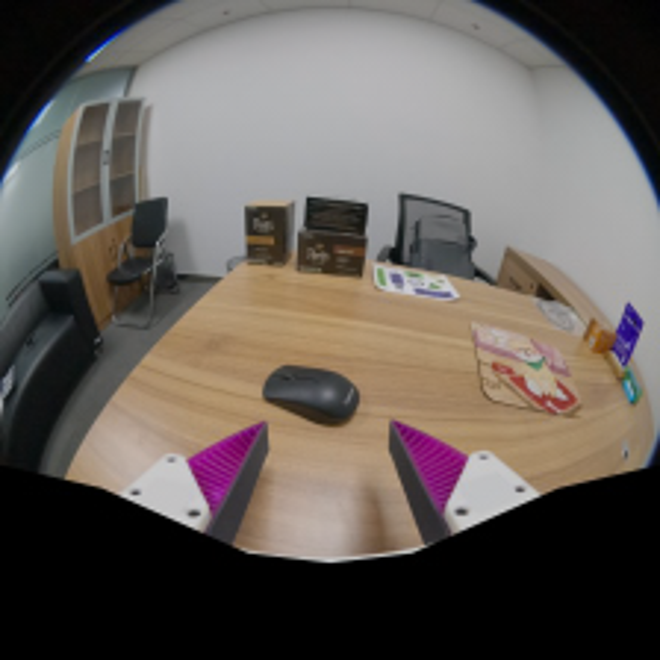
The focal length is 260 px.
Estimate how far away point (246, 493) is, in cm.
9.8
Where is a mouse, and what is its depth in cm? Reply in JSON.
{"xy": [316, 396], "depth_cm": 26.4}
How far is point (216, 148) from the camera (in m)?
1.392
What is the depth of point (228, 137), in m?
1.336
